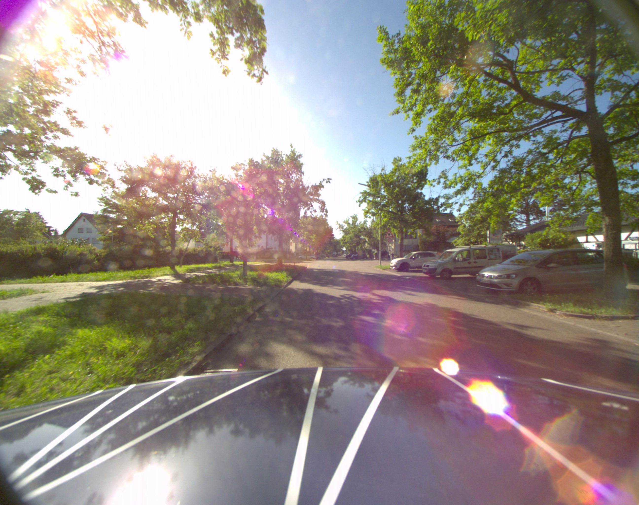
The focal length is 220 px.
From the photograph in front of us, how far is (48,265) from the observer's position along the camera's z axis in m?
15.7

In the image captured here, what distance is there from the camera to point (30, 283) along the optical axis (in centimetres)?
1219

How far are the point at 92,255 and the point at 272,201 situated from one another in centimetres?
1824

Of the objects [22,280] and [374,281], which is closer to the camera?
[374,281]

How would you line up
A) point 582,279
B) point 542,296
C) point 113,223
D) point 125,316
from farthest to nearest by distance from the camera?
1. point 113,223
2. point 542,296
3. point 582,279
4. point 125,316

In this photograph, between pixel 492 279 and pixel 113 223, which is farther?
pixel 113 223

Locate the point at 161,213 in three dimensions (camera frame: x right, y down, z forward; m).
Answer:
(-11.14, -2.88, 15.71)

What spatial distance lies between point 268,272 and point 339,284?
22.1 feet

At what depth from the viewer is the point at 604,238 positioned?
612 cm

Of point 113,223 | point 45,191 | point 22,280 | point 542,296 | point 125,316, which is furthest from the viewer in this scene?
point 113,223

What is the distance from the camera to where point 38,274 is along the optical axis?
1517 centimetres

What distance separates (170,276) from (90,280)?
387 centimetres

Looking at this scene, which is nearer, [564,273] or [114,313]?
[114,313]

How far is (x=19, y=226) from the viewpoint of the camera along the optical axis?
58600mm

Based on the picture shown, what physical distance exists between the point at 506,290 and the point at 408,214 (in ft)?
49.7

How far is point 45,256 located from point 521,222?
59.4 meters

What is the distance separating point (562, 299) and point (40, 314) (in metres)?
13.9

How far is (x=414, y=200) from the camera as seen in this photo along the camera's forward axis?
61.4ft

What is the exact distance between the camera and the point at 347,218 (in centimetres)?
5767

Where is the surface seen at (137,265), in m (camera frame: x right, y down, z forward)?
(-18.69, 1.04, 22.95)

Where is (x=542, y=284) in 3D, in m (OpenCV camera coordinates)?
(7.20, 0.95, 7.28)

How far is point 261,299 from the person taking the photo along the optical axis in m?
8.14

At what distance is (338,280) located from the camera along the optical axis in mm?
13036
